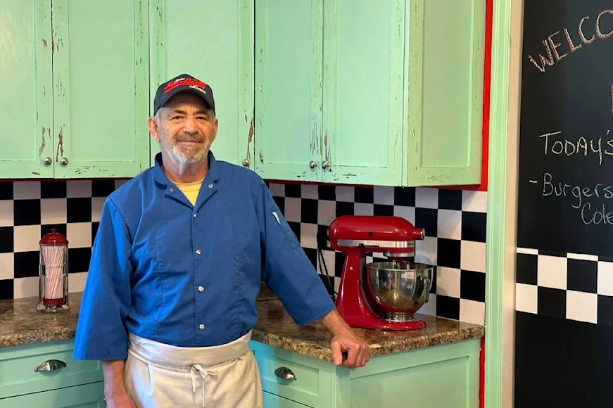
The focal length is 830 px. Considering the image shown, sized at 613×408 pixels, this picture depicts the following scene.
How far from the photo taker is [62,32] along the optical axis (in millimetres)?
2775

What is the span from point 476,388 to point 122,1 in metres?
1.80

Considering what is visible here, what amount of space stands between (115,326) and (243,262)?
0.40m

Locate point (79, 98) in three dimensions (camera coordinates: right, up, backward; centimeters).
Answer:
(-77, 36, -283)

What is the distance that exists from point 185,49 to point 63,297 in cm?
98

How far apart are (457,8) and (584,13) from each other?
15.5 inches

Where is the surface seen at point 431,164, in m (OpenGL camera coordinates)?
(0.40, 0.13, -2.64)

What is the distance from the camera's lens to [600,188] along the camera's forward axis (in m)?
2.50

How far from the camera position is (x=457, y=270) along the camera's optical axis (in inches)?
112

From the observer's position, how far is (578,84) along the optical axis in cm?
255

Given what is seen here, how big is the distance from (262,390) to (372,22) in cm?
123

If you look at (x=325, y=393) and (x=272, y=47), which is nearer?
(x=325, y=393)

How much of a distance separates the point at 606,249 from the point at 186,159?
1.27 metres

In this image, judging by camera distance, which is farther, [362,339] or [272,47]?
[272,47]

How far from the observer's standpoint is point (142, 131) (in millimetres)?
2952

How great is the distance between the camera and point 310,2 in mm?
2853

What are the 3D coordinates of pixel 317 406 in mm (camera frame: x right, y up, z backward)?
(33, -603, -2468)

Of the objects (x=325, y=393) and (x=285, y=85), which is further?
(x=285, y=85)

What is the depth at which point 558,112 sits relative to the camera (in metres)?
2.60

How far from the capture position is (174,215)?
2.37 meters

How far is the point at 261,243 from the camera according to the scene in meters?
2.52
